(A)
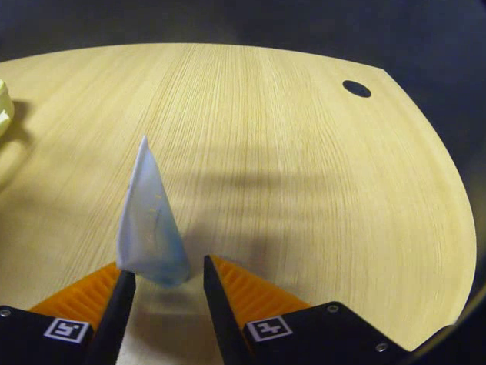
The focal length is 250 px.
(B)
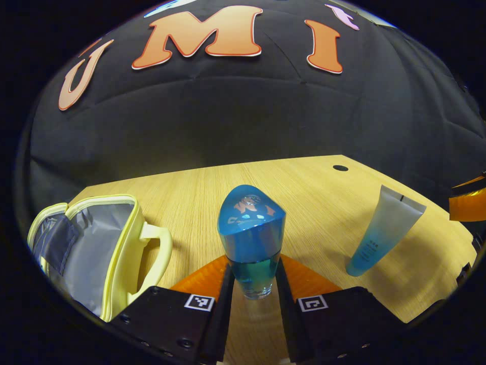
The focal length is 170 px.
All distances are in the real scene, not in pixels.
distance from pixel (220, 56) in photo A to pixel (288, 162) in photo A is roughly 11 inches
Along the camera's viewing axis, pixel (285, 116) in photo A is 12 inches out.
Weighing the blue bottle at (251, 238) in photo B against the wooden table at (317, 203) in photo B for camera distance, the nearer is the blue bottle.
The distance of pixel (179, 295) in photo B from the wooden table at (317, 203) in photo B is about 12 inches.
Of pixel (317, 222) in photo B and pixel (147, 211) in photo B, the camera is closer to pixel (317, 222) in photo B.
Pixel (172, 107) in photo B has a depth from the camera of 15 inches.
